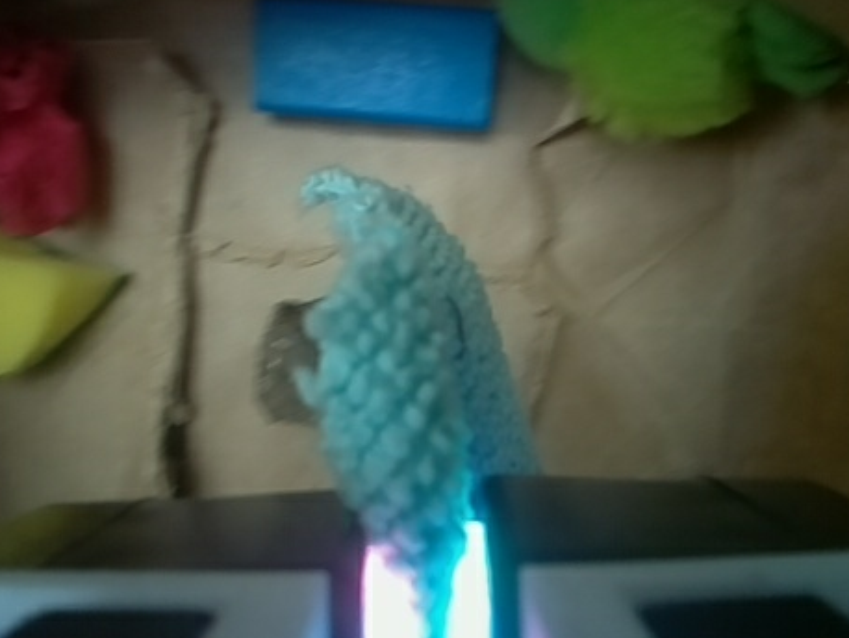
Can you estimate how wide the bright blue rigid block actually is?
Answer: 1.1 inches
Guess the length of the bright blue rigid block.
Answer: 2.4 inches
